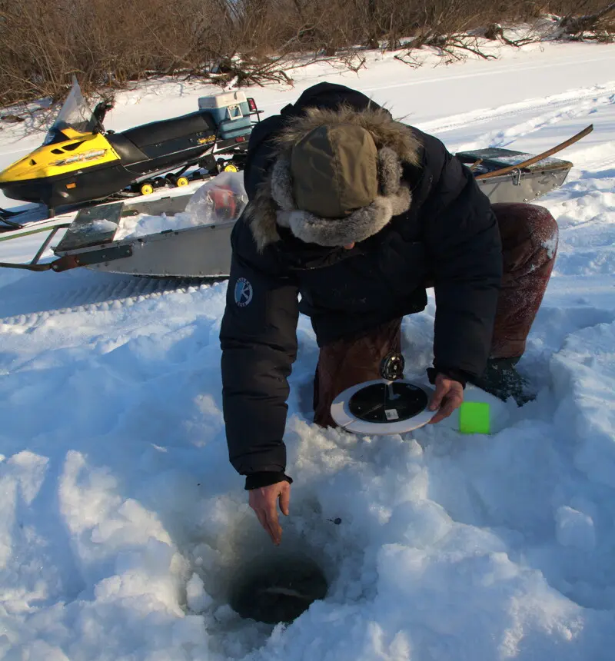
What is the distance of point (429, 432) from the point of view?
6.22 feet

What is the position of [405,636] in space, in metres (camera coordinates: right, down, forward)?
(0.22, 0.68, 1.25)

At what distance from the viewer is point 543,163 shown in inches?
156

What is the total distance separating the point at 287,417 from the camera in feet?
6.77

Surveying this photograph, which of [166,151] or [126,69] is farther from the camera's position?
[126,69]

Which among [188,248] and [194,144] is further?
[194,144]

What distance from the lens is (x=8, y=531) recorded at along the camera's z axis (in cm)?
172

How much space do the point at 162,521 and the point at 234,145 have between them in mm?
6027

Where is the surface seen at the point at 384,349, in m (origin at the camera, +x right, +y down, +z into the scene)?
(0.29, 0.07, 2.11)

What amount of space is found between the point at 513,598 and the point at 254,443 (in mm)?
732

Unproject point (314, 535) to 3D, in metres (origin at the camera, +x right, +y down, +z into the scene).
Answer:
(0.02, 0.64, 1.75)

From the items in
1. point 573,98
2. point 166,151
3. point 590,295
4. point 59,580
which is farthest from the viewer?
point 573,98

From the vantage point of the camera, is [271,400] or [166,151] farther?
[166,151]

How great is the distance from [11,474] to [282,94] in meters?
11.1

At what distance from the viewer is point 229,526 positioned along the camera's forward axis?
1768mm

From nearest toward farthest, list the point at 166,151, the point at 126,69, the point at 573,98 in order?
1. the point at 166,151
2. the point at 573,98
3. the point at 126,69

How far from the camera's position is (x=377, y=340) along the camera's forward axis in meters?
2.10

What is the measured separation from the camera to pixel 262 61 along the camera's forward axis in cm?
1255

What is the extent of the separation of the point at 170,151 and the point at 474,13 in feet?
40.0

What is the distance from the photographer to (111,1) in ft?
38.7

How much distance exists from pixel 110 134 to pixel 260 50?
776 centimetres

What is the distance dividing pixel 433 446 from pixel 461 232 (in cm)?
69

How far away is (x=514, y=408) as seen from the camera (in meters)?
1.96
